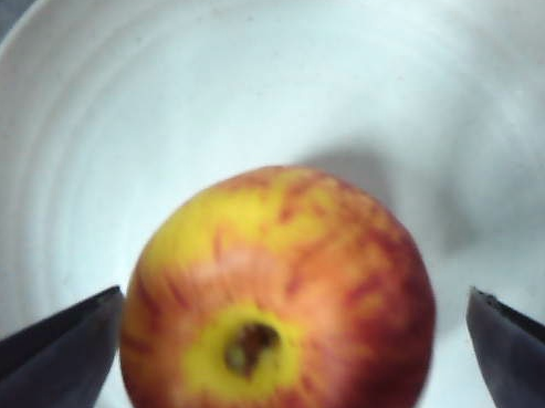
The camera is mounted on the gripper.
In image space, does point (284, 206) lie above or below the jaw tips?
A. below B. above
B

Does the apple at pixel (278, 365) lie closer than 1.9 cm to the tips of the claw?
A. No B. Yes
A

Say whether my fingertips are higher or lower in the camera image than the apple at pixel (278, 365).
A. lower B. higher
B

